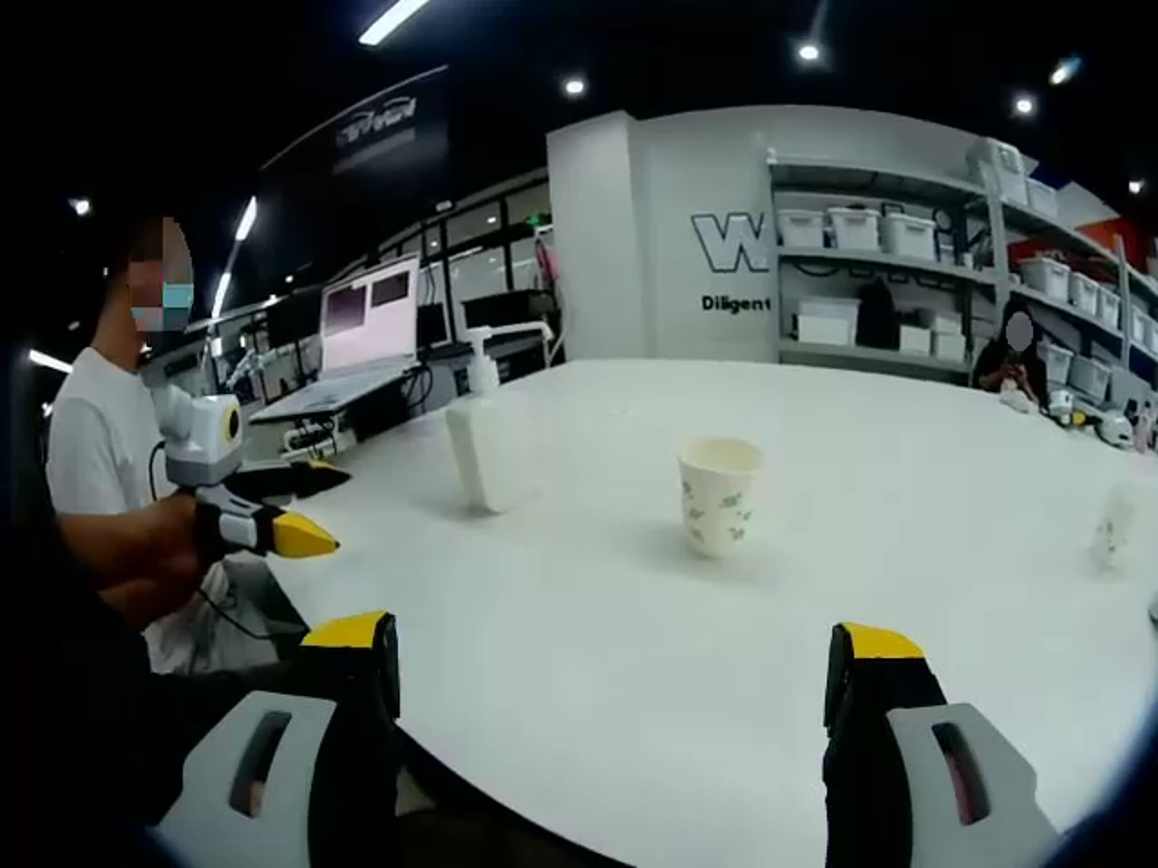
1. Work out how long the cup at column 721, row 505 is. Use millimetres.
95
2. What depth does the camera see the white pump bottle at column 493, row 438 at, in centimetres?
37.9
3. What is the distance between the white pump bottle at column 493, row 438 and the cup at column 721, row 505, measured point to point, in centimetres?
23.1
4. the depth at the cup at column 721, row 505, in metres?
0.266
